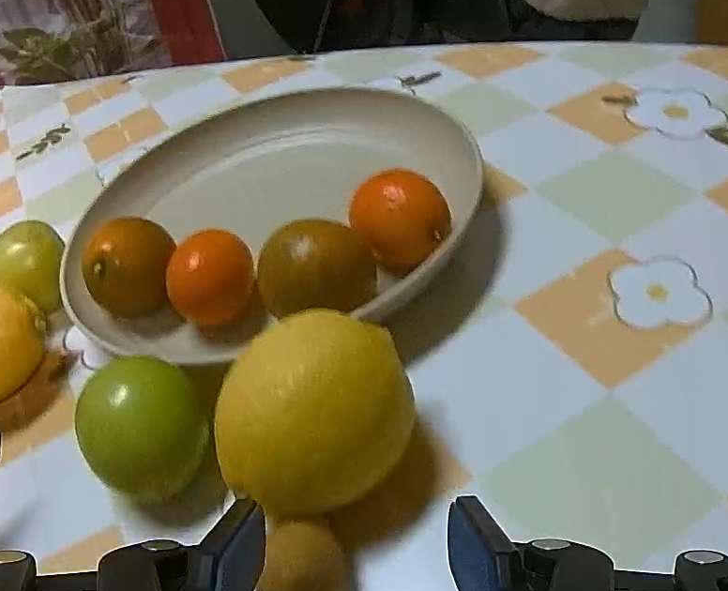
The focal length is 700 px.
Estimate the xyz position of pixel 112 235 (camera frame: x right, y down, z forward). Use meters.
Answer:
(-0.106, -0.026, 0.283)

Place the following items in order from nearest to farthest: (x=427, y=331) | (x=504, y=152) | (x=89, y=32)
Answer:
(x=427, y=331), (x=504, y=152), (x=89, y=32)

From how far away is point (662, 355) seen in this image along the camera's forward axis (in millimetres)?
235

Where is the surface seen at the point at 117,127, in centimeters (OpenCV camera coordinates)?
(-17.7, -12.4, 47.6)

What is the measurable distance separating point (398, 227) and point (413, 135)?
9.5cm

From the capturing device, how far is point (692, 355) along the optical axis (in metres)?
0.232

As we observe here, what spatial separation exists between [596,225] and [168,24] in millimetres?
1037

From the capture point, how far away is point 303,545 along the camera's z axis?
187 mm

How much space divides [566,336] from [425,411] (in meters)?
0.060

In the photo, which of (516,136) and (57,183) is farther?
(57,183)

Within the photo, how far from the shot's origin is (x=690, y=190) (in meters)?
0.297

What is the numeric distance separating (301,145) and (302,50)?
1176mm

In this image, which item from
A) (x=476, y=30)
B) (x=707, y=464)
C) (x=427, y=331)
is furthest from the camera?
(x=476, y=30)

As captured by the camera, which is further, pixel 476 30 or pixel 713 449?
pixel 476 30

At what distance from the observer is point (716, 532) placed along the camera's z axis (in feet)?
0.597

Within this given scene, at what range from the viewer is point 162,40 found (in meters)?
1.128

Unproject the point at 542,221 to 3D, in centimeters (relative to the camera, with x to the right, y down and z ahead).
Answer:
(7.8, -3.3, 30.1)

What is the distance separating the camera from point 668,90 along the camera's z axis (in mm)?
365

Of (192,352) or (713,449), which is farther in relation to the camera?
(192,352)

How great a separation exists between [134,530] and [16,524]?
2.22 inches

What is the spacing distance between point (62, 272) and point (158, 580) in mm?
249

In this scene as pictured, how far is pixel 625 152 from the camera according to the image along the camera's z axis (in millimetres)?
327

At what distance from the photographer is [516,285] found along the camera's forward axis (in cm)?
27.5
